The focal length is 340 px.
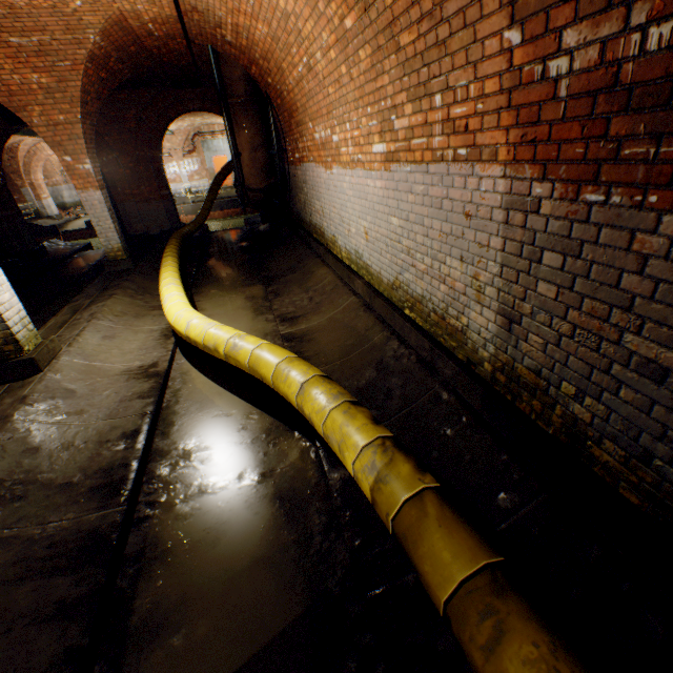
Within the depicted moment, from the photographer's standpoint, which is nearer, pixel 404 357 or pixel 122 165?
pixel 404 357

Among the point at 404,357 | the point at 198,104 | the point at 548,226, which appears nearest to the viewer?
the point at 548,226

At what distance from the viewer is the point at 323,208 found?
22.4 feet

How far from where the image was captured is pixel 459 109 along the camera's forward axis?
2354 mm

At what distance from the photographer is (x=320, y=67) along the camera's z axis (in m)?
4.44

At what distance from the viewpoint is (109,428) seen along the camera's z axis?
3678 mm

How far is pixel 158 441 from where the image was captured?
144 inches

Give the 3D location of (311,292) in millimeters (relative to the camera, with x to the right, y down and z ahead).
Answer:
(-468, -827, 6379)

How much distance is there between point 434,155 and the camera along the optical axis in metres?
2.77

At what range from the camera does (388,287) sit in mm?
4465

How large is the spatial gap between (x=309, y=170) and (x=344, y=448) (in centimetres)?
642

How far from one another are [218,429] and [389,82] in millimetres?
3856

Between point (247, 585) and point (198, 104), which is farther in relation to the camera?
point (198, 104)

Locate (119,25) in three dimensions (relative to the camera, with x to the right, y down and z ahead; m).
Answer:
(-3.76, -5.38, 5.83)

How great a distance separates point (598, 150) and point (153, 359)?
210 inches

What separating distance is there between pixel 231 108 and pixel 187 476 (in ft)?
27.3

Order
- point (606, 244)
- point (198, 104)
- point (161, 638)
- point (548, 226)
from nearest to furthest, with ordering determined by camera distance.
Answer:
point (606, 244), point (548, 226), point (161, 638), point (198, 104)

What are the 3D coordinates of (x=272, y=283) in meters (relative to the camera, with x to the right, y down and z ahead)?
(-1.40, -1.17, 7.39)

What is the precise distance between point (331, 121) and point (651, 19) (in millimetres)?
4349

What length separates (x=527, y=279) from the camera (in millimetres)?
2162

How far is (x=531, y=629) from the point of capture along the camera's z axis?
1395 millimetres

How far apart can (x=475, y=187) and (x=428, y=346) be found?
160cm

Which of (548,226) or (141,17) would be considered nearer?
(548,226)
